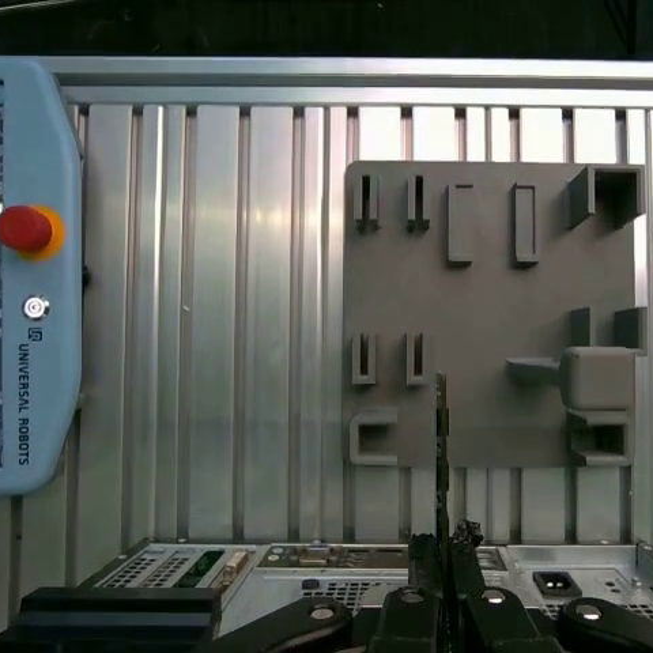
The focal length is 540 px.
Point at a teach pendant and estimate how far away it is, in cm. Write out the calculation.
Pixel: (22, 271)
Endpoints: (27, 60), (27, 491)
Size in pixels = 491 − 60 = 431 px
Physical size ≈ 28.7 cm
Distance from the camera = focal length × physical size / size in pixels = 540 × 28.7 / 431 = 36.0 cm
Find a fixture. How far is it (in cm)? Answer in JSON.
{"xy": [489, 314], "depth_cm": 38.0}
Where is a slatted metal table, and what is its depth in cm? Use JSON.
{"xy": [219, 340], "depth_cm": 38.5}
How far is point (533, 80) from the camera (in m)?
0.394
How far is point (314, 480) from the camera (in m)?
0.382
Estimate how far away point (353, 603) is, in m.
0.285
